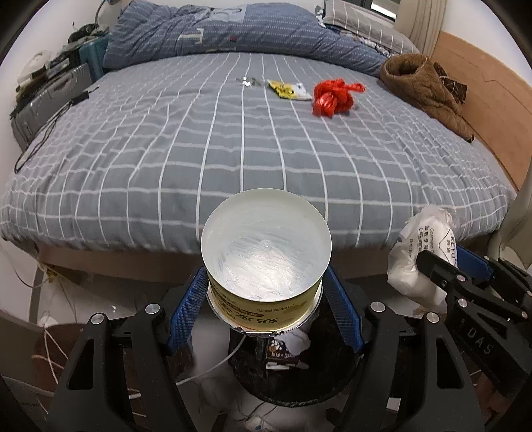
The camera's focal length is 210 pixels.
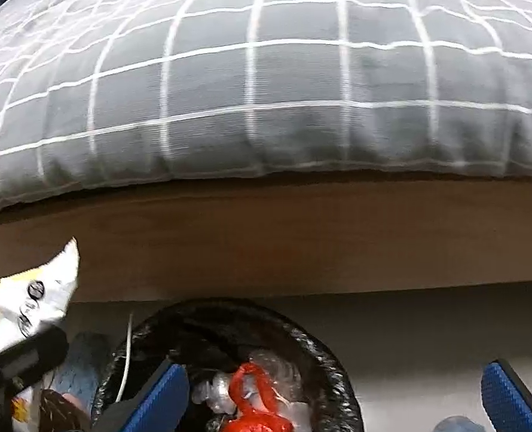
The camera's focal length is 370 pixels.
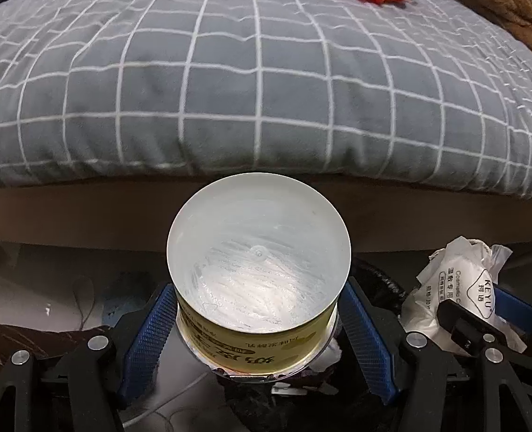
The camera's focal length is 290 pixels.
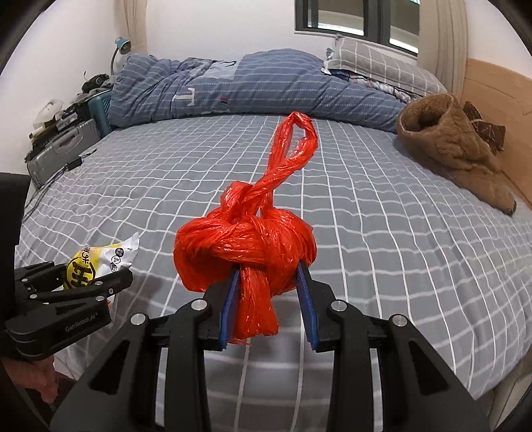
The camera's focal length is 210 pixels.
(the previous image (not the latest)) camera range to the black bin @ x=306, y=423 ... 0.339 meters
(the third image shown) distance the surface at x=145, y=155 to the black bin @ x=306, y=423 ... 0.403 meters
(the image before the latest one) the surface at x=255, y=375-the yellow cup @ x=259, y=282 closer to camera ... the yellow cup @ x=259, y=282
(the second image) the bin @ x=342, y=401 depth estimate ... 0.293 meters
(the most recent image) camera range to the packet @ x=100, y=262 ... 0.144 meters
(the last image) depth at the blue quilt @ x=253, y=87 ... 0.694 meters
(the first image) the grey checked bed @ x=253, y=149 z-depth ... 0.254 meters
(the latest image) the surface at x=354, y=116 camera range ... 0.708 meters
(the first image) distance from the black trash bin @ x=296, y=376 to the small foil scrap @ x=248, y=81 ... 0.761 meters
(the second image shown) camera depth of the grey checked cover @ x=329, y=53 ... 0.180 meters
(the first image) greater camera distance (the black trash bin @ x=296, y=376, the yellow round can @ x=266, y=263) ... the black trash bin
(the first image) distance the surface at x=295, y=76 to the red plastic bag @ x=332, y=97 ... 0.290 meters
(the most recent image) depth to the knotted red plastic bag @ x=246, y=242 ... 0.105 meters
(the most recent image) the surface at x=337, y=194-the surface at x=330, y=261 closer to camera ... the surface at x=330, y=261
